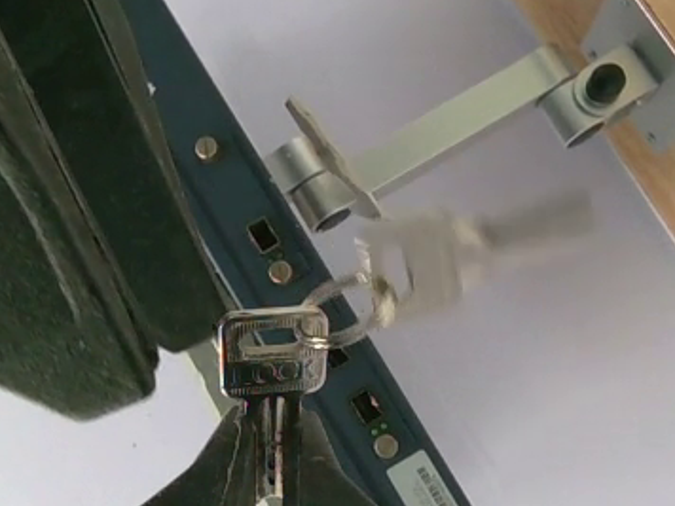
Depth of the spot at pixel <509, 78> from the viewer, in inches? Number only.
20
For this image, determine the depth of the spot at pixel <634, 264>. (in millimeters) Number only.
651
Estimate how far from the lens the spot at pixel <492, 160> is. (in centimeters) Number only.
67
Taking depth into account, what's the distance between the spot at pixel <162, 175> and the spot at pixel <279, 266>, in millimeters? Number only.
209
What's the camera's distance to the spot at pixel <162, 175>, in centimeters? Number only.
13
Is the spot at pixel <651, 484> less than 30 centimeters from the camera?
nope
